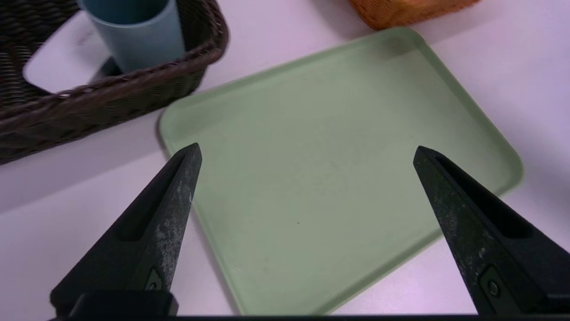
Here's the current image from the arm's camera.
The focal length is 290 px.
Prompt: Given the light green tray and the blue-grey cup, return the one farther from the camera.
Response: light green tray

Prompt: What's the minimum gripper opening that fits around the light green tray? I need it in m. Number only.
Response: 0.275

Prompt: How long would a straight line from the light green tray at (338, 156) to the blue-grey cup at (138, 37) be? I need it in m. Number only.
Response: 0.230

